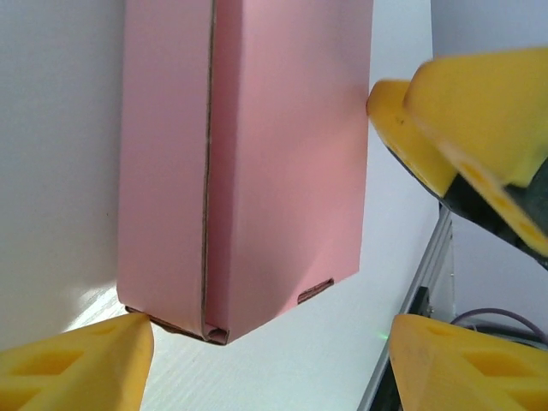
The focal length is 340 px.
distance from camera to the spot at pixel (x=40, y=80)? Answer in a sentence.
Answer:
From the lens, the spot at pixel (x=40, y=80) is about 9.0 cm away.
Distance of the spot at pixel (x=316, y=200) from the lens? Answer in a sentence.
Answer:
The distance between the lens and the spot at pixel (x=316, y=200) is 11.9 cm.
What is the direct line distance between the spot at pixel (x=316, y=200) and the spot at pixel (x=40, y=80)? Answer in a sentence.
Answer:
The estimated distance from the spot at pixel (x=40, y=80) to the spot at pixel (x=316, y=200) is 9.0 cm.
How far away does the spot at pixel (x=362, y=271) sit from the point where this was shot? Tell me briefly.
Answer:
The spot at pixel (x=362, y=271) sits 29.1 cm from the camera.
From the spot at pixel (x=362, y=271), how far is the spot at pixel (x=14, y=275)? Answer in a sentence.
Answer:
A string stretched from the spot at pixel (x=362, y=271) to the spot at pixel (x=14, y=275) would measure 25.5 cm.
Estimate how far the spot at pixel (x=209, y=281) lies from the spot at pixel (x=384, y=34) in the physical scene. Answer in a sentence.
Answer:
The distance separating the spot at pixel (x=384, y=34) and the spot at pixel (x=209, y=281) is roughly 29.1 cm.
